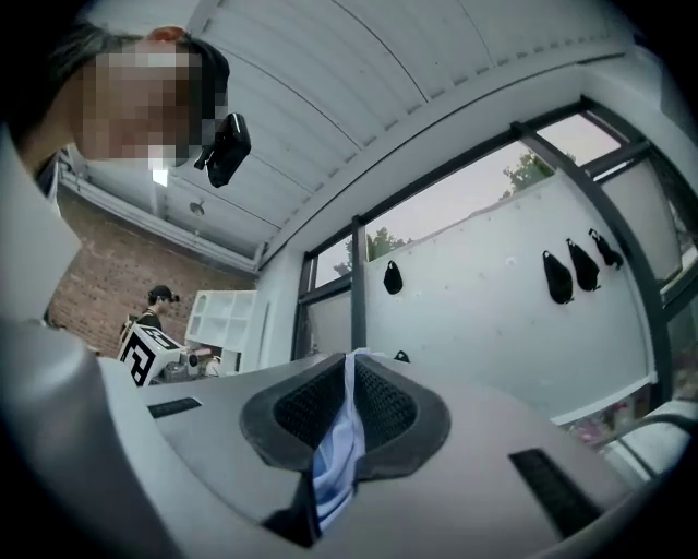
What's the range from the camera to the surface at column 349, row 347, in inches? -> Somewhere near 53 in.
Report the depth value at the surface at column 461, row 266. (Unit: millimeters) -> Approximately 884 mm.
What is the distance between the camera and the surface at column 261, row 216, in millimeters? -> Somewhere near 2096 mm.
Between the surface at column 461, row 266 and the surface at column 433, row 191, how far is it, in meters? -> Around 0.74 m, point to point.
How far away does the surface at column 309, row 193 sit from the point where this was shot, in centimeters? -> I'd estimate 182 cm.
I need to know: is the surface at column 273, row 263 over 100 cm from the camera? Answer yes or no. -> Yes
